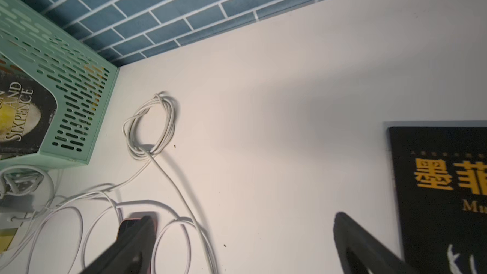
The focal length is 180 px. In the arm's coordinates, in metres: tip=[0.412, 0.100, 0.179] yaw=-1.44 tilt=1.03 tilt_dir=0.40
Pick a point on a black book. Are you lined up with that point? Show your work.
Black book: pixel (442, 187)
Going straight down, the gripper lands at: (291, 224)
Gap right in the picture ≈ 0.151 m
Gap up in the picture ≈ 0.032 m
Picture right, in the arm's axes = (cos(yaw), sin(yaw)) = (cos(-1.44), sin(-1.44)) = (0.130, -0.991)
Picture up, in the arm's axes = (-sin(yaw), cos(yaw)) = (0.991, 0.130)
Move = gap right × picture right + gap up × picture up = 0.151 × (0.130, -0.991) + 0.032 × (0.991, 0.130) = (0.051, -0.145) m
New position = tip + move = (0.412, 0.100) + (0.051, -0.145) = (0.463, -0.045) m
Length of the move = √(0.051² + (-0.145)²) = 0.154 m
Lined up (within 0.02 m)? 0.154 ≥ 0.02, so no
